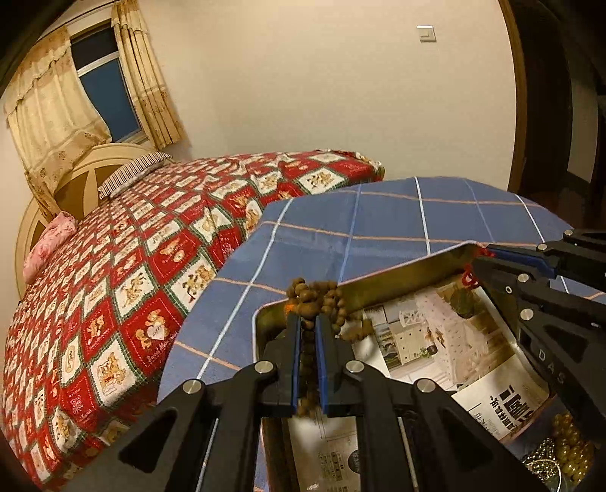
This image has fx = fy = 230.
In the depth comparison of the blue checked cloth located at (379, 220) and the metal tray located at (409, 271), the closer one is the metal tray.
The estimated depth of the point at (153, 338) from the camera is 236mm.
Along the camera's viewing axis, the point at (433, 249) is 233mm out.
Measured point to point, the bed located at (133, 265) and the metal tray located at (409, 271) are 429mm apart.
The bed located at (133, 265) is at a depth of 338mm.
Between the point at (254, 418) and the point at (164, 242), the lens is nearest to the point at (254, 418).
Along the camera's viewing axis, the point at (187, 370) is 178mm out.
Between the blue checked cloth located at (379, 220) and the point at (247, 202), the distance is 226mm.
